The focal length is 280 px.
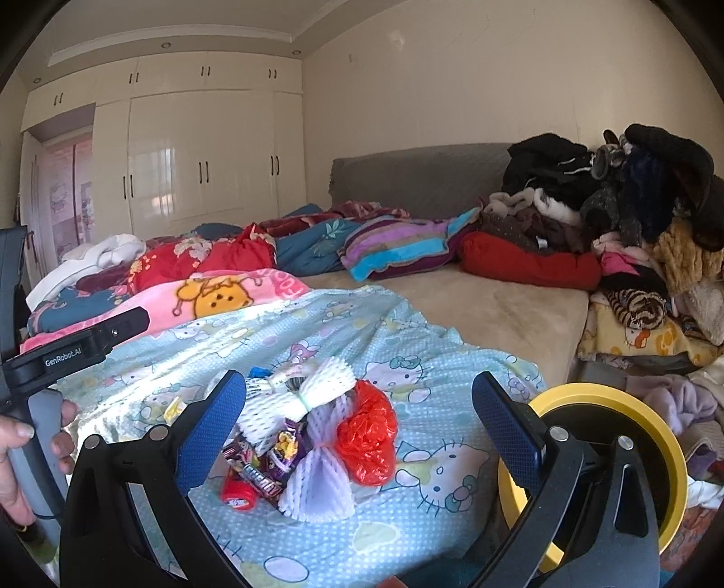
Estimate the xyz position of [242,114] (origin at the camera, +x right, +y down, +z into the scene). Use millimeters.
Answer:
(-1261, -1959, 2308)

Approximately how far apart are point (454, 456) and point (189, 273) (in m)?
0.827

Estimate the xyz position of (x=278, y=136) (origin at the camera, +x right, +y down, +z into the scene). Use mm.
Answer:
(-921, -1816, 2670)

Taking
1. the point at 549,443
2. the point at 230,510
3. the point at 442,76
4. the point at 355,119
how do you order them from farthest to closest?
1. the point at 355,119
2. the point at 442,76
3. the point at 230,510
4. the point at 549,443

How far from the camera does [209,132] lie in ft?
7.055

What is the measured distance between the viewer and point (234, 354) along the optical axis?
461 mm

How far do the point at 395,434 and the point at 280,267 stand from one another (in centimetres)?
78.1

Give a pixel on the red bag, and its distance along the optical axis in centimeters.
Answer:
(369, 443), 22.0 centimeters

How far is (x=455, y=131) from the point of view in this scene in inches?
64.34

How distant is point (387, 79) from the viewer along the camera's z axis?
1854mm

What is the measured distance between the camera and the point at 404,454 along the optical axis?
258mm

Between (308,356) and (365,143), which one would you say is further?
(365,143)

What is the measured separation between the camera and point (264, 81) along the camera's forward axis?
7.580 feet

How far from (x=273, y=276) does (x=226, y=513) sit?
1.946ft

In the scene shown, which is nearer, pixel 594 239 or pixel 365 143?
pixel 594 239

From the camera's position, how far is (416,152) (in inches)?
69.87

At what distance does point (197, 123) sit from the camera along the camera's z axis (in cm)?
203.0

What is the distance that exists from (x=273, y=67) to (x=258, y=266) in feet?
9.918

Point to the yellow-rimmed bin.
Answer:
(634,407)
